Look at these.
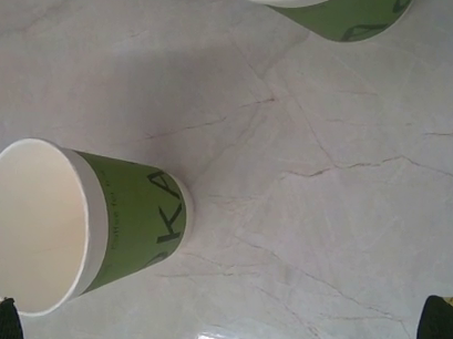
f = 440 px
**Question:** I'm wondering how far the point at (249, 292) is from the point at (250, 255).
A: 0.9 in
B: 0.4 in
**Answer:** A

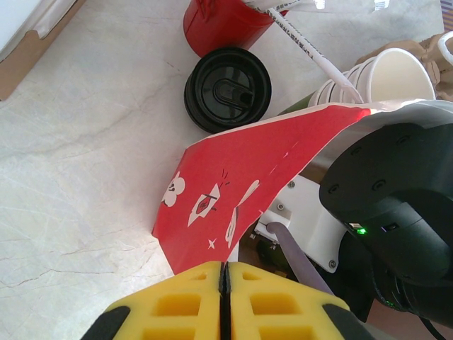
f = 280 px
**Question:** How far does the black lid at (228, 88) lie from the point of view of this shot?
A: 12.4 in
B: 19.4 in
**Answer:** A

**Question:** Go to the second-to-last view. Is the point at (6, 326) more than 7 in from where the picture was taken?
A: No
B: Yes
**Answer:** A

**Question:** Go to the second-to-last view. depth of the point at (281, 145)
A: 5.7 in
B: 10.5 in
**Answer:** B

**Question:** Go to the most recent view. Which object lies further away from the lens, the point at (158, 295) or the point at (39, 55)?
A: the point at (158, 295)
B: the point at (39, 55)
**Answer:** B

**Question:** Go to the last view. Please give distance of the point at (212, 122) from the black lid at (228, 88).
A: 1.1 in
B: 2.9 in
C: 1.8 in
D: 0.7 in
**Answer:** C

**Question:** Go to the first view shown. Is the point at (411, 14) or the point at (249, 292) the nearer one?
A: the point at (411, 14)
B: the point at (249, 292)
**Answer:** A

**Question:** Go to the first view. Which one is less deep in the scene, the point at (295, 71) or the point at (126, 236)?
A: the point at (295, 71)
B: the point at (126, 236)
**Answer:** B

